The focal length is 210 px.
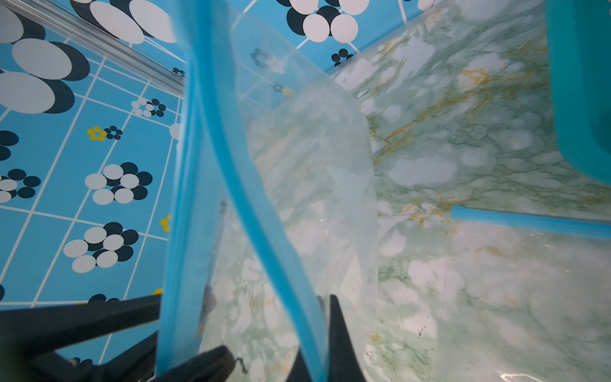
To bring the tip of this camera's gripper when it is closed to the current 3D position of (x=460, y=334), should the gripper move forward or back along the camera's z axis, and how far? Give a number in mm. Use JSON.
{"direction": "forward", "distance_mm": 116}

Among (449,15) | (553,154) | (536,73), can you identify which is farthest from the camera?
(449,15)

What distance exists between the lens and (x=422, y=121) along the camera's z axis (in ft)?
0.990

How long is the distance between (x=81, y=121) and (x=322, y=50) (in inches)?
22.18

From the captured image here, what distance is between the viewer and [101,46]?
497 mm

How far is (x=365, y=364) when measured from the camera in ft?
0.858

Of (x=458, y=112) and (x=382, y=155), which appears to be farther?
(x=382, y=155)

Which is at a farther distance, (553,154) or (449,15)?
(449,15)

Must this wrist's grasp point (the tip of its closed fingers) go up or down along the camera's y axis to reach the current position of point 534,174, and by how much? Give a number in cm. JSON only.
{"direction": "up", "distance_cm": 6.2}

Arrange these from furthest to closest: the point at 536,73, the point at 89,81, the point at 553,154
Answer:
the point at 89,81
the point at 536,73
the point at 553,154

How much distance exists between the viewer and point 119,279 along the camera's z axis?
50.1cm

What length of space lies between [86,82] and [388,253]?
72.5cm

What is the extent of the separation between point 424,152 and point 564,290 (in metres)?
0.177

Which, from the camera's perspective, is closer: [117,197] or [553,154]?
[553,154]

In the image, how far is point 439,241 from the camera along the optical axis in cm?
24.6

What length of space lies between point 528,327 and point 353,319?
172 mm

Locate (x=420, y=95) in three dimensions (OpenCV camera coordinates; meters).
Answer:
(0.151, -0.125, 0.314)

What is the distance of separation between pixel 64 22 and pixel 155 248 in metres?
0.495

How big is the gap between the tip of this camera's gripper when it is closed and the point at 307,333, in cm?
2.6

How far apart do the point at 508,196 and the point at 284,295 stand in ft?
0.810

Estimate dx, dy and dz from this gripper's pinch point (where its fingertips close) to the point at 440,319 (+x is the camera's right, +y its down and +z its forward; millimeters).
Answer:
(129, 80, 130)

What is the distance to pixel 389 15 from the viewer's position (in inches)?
14.95

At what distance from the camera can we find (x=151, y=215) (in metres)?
0.555

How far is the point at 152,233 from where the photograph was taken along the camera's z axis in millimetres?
554

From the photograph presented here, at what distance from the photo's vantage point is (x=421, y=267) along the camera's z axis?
25.1cm

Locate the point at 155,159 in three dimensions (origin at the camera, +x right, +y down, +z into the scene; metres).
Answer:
(-0.437, -0.069, 0.572)

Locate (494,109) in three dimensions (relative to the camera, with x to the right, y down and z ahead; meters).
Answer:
(0.204, -0.084, 0.246)
